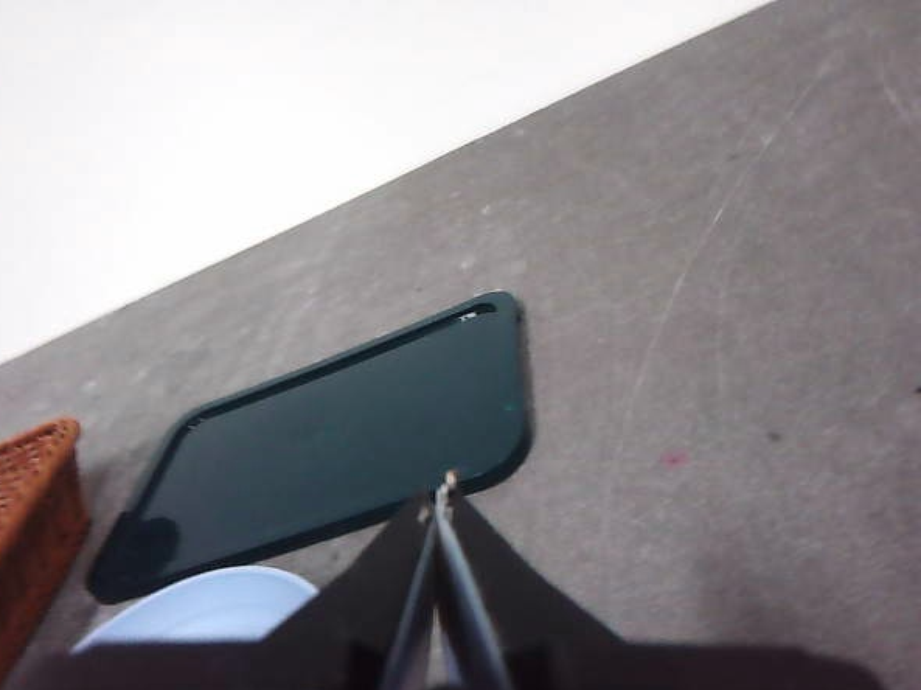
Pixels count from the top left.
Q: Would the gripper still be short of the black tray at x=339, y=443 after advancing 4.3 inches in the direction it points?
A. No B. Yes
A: B
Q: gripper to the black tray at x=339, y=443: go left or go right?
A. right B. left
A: B
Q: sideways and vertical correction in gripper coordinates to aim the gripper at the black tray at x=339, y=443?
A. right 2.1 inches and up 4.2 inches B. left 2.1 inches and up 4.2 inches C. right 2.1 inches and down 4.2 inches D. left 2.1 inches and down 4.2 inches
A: D
